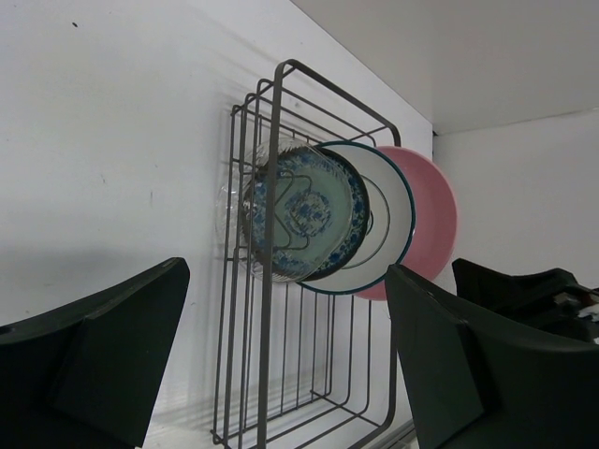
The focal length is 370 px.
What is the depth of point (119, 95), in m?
0.33
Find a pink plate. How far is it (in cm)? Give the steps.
Position in the image: (433, 242)
Edge pixels: (412, 150), (437, 275)
Span in the image = sqrt((437 - 412)**2 + (275 - 150)**2) = 127 px
Actual span ~ 15.5 cm
Depth = focal length * actual span / span in the image = 370 * 15.5 / 127 = 45.2 cm
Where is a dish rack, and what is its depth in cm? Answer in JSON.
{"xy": [296, 343], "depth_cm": 50.6}
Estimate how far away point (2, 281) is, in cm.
26.4
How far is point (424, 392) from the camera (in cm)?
10.3
